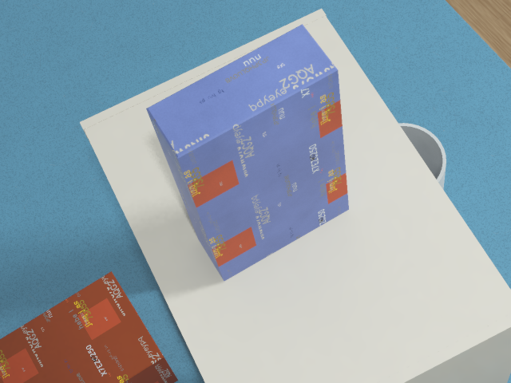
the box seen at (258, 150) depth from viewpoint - 20.7 inches
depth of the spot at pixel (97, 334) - 34.1 inches
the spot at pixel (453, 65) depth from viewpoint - 40.6 inches
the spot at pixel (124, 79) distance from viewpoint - 42.2 inches
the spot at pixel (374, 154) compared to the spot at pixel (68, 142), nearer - the spot at pixel (374, 154)
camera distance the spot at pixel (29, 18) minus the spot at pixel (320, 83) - 24.4 inches
